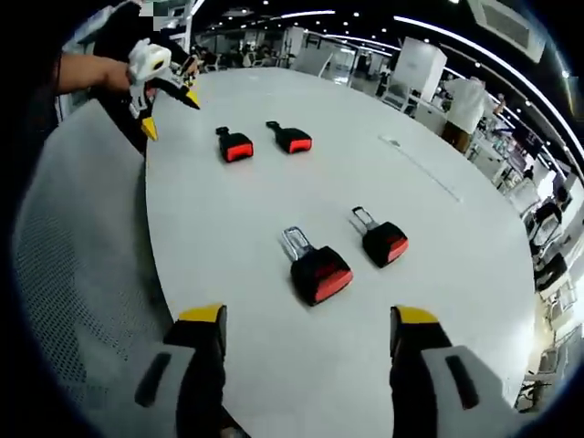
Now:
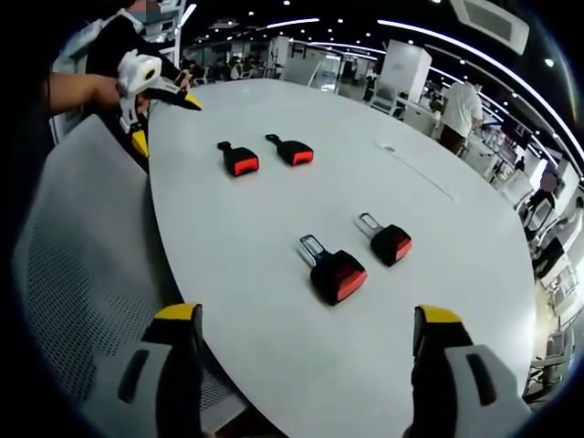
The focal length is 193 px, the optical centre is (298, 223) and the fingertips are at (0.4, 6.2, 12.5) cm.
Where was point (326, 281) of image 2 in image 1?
[304, 279]
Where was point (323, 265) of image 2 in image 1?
[305, 260]
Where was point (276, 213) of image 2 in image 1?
[264, 203]
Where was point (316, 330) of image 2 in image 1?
[292, 330]
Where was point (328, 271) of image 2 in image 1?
[310, 268]
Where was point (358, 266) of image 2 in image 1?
[343, 265]
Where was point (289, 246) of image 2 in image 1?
[273, 238]
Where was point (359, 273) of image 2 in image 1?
[344, 272]
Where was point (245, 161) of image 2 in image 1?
[239, 146]
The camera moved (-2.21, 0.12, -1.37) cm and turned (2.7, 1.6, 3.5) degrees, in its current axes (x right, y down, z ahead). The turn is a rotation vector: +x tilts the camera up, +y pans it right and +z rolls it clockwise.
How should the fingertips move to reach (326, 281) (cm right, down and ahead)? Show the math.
Same point in image 1: (304, 279)
Lens distortion: small
Corrected for the turn = (304, 279) rotated by (-2.7, -1.6, -3.5) degrees = (302, 289)
Shift in x = 302 - 326 = -24 px
Pixels from centre = 302 - 298 = 4 px
Depth = (focal length * move right - pixels from centre * move ahead) / shift = (193 * (-2.21) - 4 * (-1.37)) / (-24) = (-426.53 - (-5.48)) / (-24) = -421.05 / (-24) = 17.5 cm
Right of the camera ~ 2.7 cm
Down from the camera ~ 5.5 cm
From the fingertips = (right, down, depth) - fingertips = (2.7, 5.5, 17.5) - (0.4, 6.2, 12.5) = (2.3, -0.7, 5.0) cm
Would closing now pinch that exact spot? no
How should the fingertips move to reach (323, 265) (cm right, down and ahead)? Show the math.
Same point in image 1: (305, 260)
Lens distortion: small
Corrected for the turn = (305, 260) rotated by (-2.7, -1.6, -3.5) degrees = (302, 269)
Shift in x = 302 - 323 = -21 px
Pixels from centre = 302 - 298 = 4 px
Depth = (focal length * move right - pixels from centre * move ahead) / shift = (193 * (-2.21) - 4 * (-1.37)) / (-21) = (-426.53 - (-5.48)) / (-21) = -421.05 / (-21) = 20.1 cm
Right of the camera = (x - centre x) * depth / focal length = (323 - 298) * 20.1 / 193 = 2.6 cm
Down from the camera = (y - centre y) * depth / focal length = (265 - 223) * 20.1 / 193 = 4.4 cm
From the fingertips = (right, down, depth) - fingertips = (2.6, 4.4, 20.1) - (0.4, 6.2, 12.5) = (2.2, -1.8, 7.6) cm
Would closing now pinch that exact spot? no
